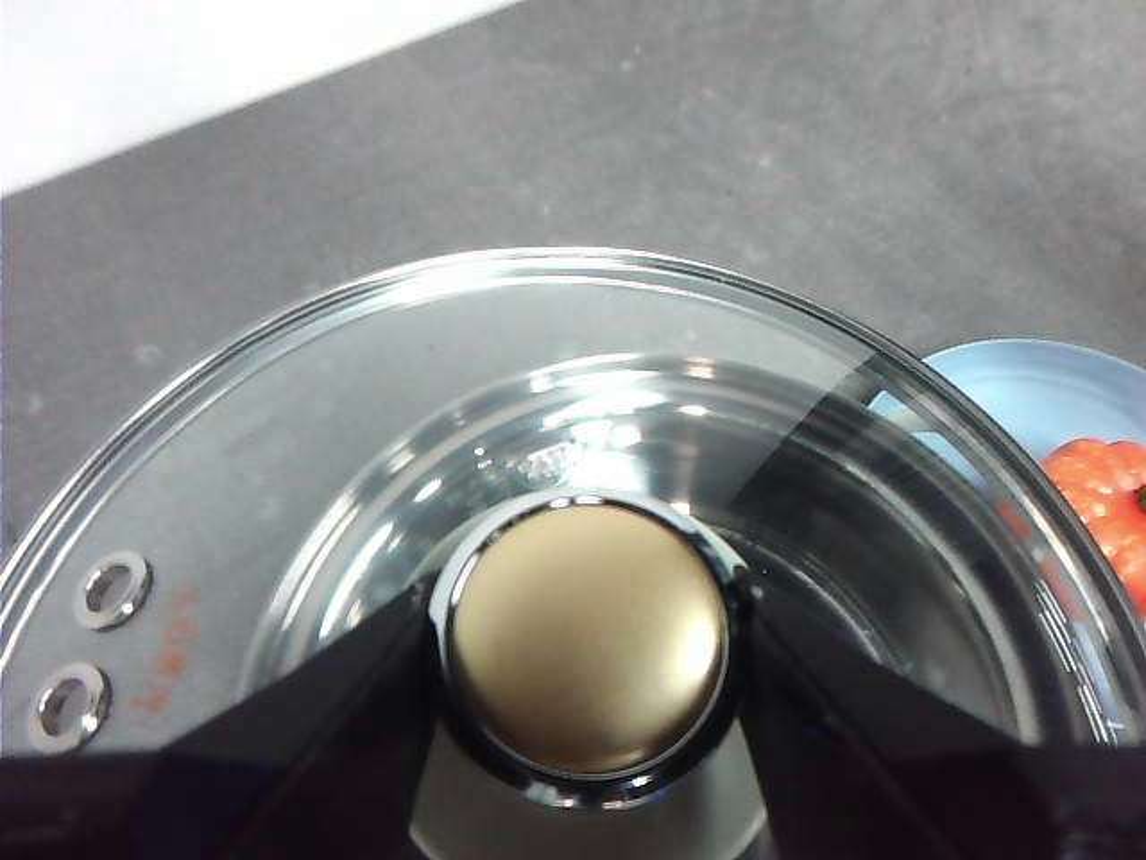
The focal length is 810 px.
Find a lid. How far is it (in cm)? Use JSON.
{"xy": [319, 464], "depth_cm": 17.5}
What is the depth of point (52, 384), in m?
0.485
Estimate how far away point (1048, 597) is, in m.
0.152
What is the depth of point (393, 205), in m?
0.564
